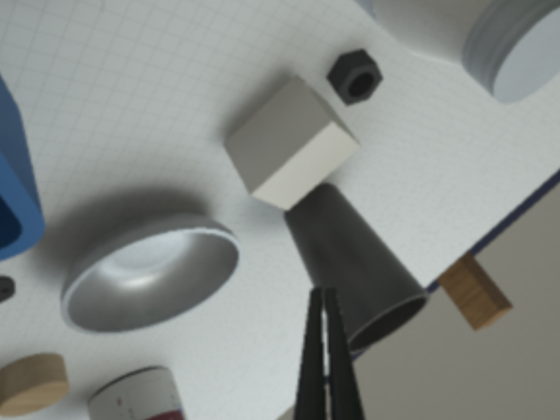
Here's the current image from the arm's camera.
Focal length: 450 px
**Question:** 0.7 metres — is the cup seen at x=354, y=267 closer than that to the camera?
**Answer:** yep

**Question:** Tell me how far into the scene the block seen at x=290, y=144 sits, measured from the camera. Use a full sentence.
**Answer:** From the viewpoint of this photo, the block seen at x=290, y=144 is 0.219 metres away.

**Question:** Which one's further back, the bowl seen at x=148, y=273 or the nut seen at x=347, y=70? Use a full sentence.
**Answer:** When the bowl seen at x=148, y=273 and the nut seen at x=347, y=70 are compared by camera distance, the farther is the bowl.

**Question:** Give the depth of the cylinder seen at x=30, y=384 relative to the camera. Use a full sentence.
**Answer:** The cylinder seen at x=30, y=384 is at a depth of 0.317 metres.

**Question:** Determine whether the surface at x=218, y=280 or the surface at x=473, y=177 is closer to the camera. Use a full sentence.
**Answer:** In this photo, of the surface at x=218, y=280 and the surface at x=473, y=177, the one closer to the camera is the surface at x=218, y=280.

